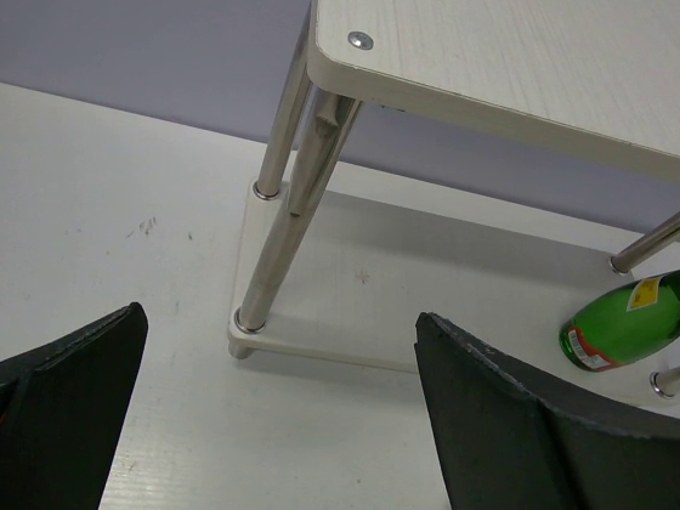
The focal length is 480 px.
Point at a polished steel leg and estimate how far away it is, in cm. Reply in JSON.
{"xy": [333, 112], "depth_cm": 22.6}
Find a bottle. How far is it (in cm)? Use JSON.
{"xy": [628, 324], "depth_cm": 44.3}
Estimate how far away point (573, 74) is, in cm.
24.0
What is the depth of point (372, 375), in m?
0.509
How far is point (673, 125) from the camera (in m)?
0.239
